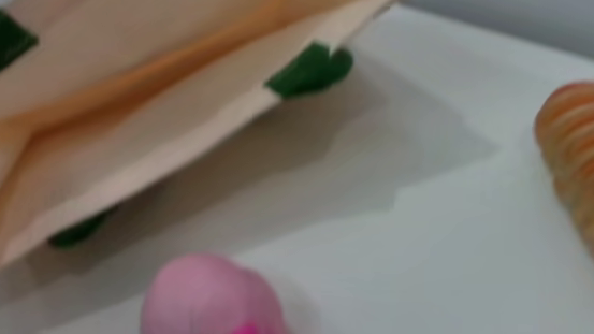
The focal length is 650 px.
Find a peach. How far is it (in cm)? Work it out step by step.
Position in the image: (212, 320)
Edges: (141, 325), (285, 325)
Span in the image = 285 − 141 = 144 px
Actual span ≈ 6.4 cm
Depth = focal length × actual span ÷ span in the image = 650 × 6.4 ÷ 144 = 28.9 cm
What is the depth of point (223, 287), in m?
0.281
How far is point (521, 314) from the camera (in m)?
0.292
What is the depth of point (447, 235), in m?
0.342
